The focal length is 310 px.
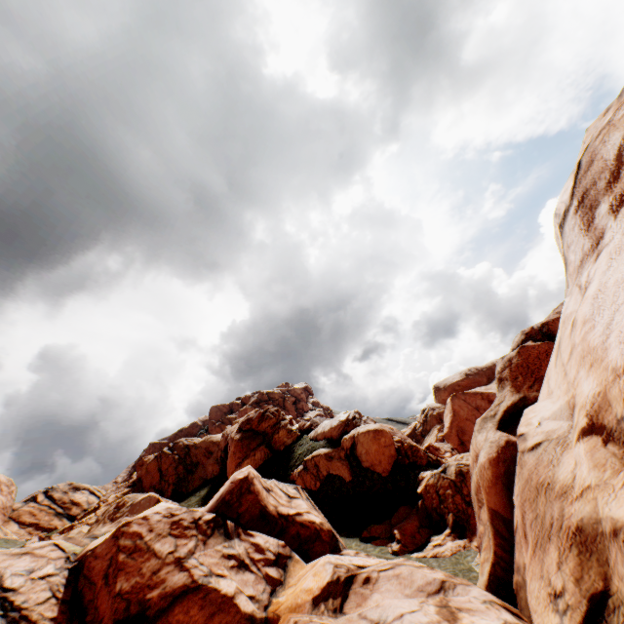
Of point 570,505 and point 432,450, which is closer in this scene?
point 570,505

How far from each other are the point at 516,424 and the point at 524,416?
6.47 m

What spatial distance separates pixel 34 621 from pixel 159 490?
58240 millimetres

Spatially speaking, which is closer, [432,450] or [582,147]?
[582,147]

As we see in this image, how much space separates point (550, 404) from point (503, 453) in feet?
12.8

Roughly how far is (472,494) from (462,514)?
14.7 metres

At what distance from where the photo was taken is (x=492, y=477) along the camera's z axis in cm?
1039

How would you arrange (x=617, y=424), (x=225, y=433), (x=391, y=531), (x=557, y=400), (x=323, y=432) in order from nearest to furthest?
1. (x=617, y=424)
2. (x=557, y=400)
3. (x=391, y=531)
4. (x=323, y=432)
5. (x=225, y=433)

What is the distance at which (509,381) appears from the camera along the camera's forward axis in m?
15.4

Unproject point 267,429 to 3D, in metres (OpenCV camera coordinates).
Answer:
(-7.46, 19.77, 52.50)

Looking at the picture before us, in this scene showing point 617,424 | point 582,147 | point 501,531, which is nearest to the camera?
point 617,424

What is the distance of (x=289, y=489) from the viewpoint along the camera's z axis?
20469mm

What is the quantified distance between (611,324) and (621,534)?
353 centimetres

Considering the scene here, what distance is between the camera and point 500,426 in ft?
45.0

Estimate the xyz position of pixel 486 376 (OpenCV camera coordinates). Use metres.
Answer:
(41.31, 15.39, 74.06)

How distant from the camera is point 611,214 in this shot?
761 cm

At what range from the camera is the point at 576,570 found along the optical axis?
4.71 metres

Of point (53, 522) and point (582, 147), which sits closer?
point (582, 147)

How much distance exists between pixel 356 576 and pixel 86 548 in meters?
11.3

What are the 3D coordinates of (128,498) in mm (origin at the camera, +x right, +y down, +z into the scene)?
(-24520, 24910, 41625)

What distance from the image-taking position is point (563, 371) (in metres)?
7.79

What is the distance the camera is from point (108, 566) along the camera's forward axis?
11.0m

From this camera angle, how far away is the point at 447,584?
8.26 m
